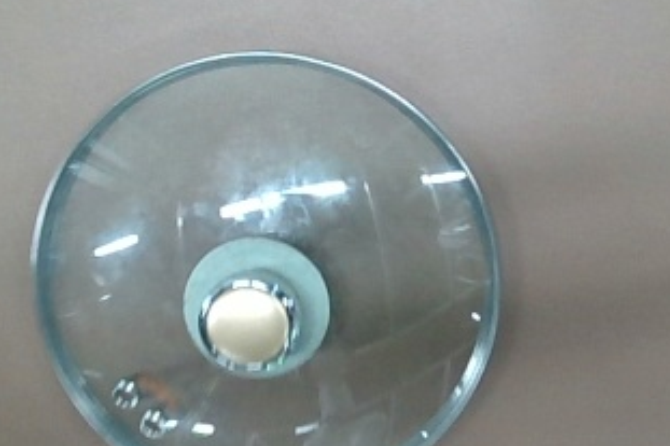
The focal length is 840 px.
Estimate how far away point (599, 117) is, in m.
0.413
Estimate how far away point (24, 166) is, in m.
0.424
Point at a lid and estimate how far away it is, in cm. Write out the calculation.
Position in the image: (266, 268)
Endpoints: (37, 280), (498, 280)
Span in the image = 498 - 37 = 461 px
Real span ~ 23.7 cm
Depth = focal length * real span / span in the image = 840 * 23.7 / 461 = 43.2 cm
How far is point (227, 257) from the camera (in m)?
0.401
